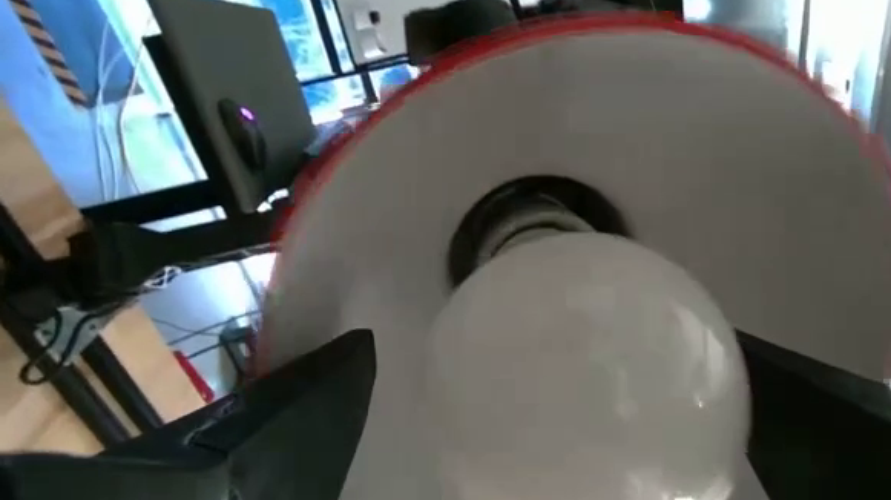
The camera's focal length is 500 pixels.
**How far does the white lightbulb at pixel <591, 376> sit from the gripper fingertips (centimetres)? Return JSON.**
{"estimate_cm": 3.8}

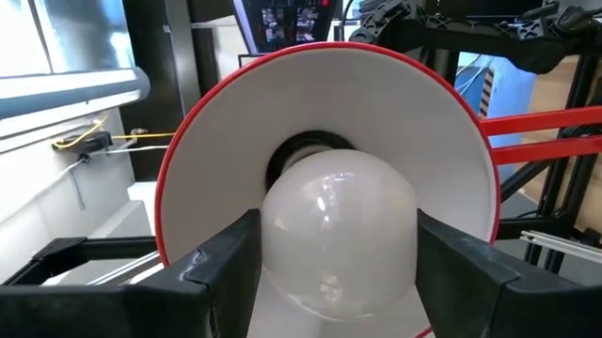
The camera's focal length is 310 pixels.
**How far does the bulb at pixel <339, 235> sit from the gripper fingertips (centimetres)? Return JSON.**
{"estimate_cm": 1.6}

